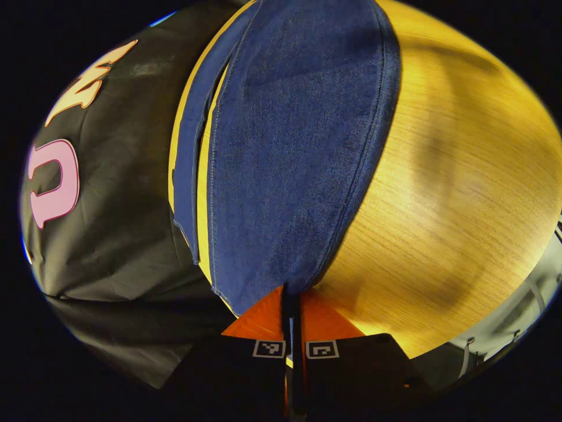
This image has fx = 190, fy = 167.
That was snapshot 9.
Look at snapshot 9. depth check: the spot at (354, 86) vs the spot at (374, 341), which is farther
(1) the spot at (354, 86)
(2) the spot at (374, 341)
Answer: (1)
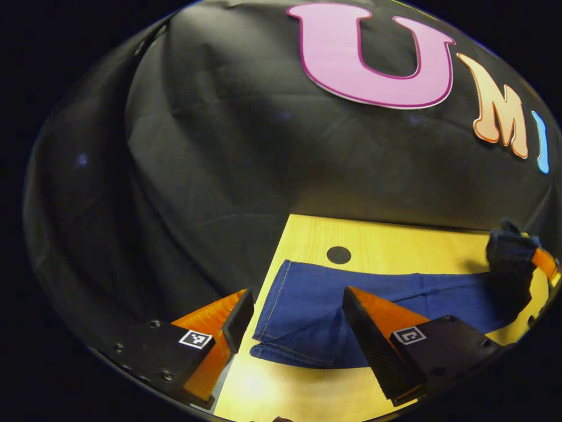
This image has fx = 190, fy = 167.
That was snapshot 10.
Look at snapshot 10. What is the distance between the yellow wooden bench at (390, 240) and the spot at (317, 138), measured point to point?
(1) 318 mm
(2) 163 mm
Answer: (1)
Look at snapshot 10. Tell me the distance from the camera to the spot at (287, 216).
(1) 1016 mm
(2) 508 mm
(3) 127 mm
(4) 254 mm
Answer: (2)
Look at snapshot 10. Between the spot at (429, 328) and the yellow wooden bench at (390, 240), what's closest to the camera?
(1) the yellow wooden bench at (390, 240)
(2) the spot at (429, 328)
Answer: (2)
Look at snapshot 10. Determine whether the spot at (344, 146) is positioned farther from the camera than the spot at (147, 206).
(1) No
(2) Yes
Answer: (1)
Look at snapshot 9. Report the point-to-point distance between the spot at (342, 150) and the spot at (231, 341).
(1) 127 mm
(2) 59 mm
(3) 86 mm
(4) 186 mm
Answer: (1)
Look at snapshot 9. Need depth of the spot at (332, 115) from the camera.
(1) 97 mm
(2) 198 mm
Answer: (1)
